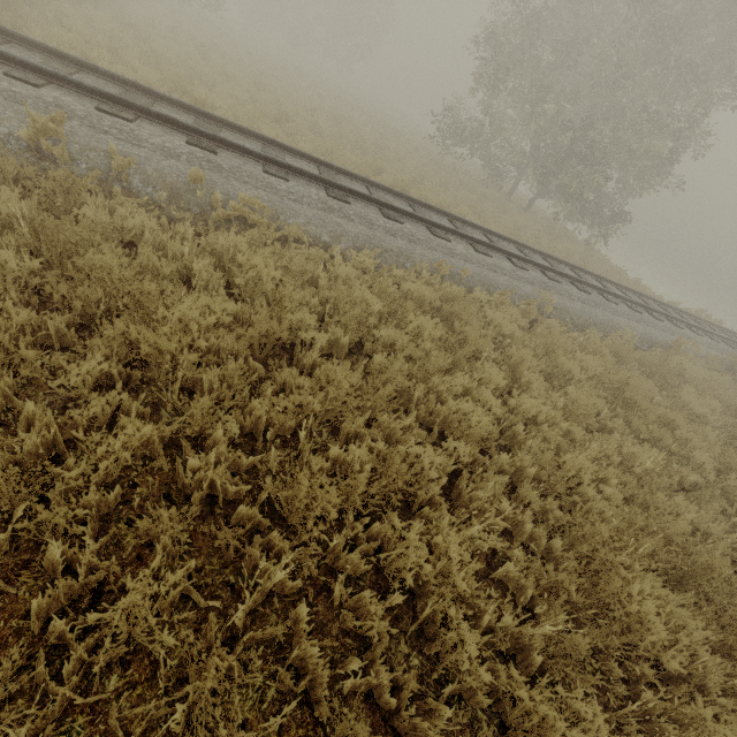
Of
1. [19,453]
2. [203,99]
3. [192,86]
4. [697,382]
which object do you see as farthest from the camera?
[192,86]

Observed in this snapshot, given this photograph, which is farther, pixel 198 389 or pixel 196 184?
pixel 196 184

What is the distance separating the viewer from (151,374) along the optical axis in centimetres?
344

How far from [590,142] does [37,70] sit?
1968 cm

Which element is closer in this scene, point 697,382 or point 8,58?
point 8,58

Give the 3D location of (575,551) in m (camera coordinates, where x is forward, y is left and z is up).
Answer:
(3.90, -2.19, -1.93)

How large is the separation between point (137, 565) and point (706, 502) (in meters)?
7.54

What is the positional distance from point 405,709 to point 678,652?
275 cm

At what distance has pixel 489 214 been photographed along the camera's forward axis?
630 inches

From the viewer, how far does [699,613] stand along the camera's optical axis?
3.81 meters

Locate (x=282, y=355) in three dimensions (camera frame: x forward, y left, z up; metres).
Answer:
(4.70, 1.09, 0.17)

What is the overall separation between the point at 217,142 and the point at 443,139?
17034 millimetres

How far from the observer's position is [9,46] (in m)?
6.71

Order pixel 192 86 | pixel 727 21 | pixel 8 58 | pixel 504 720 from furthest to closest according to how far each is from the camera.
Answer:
1. pixel 727 21
2. pixel 192 86
3. pixel 8 58
4. pixel 504 720

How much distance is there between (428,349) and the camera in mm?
5629

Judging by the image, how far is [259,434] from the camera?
11.8ft

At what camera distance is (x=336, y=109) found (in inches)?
835

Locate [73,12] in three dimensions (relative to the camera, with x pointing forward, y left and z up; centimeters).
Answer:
(1220, 978, 1180)

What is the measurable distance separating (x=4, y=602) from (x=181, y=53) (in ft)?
63.8

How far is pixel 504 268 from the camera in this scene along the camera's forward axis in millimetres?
9859

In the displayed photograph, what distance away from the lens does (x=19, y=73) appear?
5.86m

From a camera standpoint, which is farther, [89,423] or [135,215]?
[135,215]
